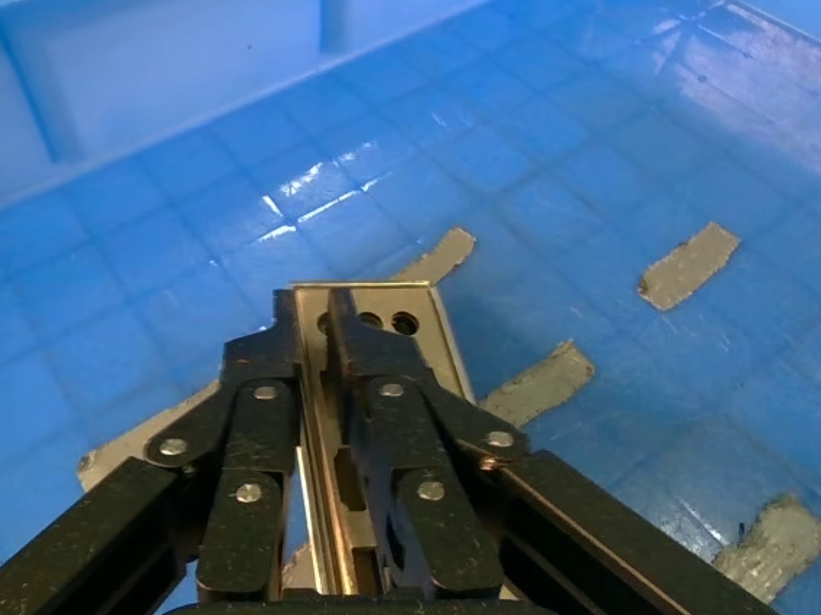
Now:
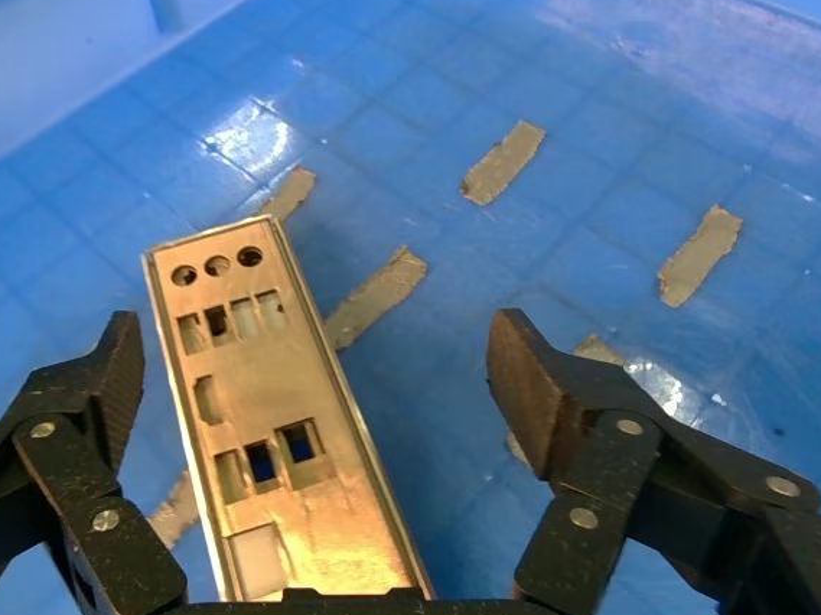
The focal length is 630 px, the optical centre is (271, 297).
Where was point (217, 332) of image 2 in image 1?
hidden
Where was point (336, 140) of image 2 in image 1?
[499, 205]
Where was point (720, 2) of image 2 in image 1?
out of view
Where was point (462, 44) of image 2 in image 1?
[647, 124]
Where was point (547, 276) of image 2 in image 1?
[736, 410]
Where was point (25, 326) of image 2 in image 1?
[136, 343]
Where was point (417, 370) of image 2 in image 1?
hidden
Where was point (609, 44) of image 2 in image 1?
[818, 154]
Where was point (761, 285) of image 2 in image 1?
out of view
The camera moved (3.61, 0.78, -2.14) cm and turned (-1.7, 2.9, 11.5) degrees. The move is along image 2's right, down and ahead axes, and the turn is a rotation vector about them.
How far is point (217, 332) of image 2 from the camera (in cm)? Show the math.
Match in image 1: hidden, so can't triangulate
Estimated depth: about 20.1 cm
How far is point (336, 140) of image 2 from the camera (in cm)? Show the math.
Match in image 1: (499, 205)
Lens distortion: small
Without the rotation = (499, 205) rotated by (1.7, -2.9, -11.5) degrees = (441, 147)
Parallax in x = 441 - 336 = 105 px
Pixels from centre = 441 - 271 = 170 px
Depth = (focal length * move right - pixels from centre * move ahead) / parallax = (630 * 3.61 - 170 * (-2.14)) / 105 = (2274.3 - (-363.8)) / 105 = 2638.1 / 105 = 25.1 cm
